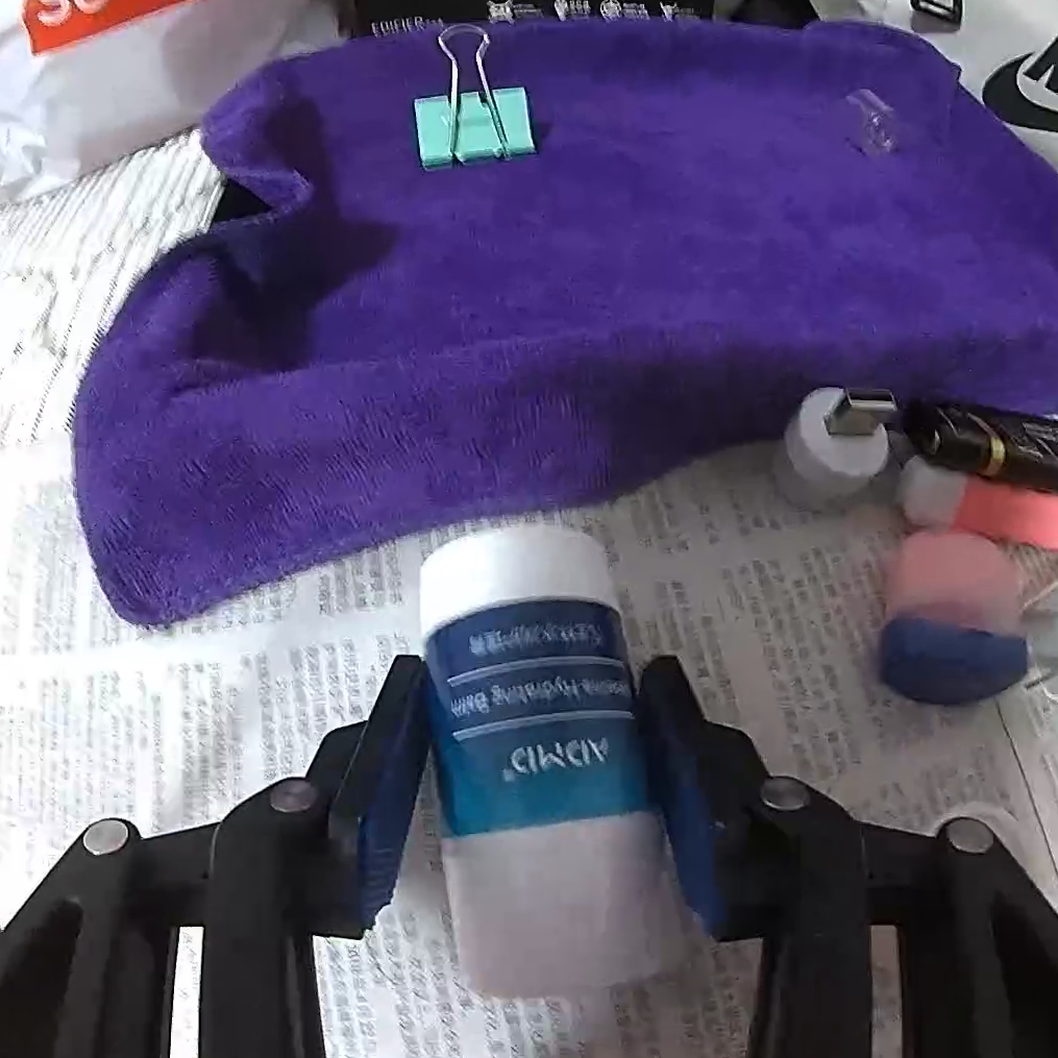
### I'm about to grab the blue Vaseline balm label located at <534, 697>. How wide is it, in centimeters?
Probably around 3.1 centimeters.

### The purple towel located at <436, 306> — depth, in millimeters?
170 millimeters or so.

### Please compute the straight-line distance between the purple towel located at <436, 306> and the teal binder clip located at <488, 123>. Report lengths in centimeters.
That's roughly 9.2 centimeters.

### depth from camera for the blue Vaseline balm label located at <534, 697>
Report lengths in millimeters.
The camera is 90 millimeters from the blue Vaseline balm label located at <534, 697>.

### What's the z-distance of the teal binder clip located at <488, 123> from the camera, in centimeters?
Around 20.3 centimeters.

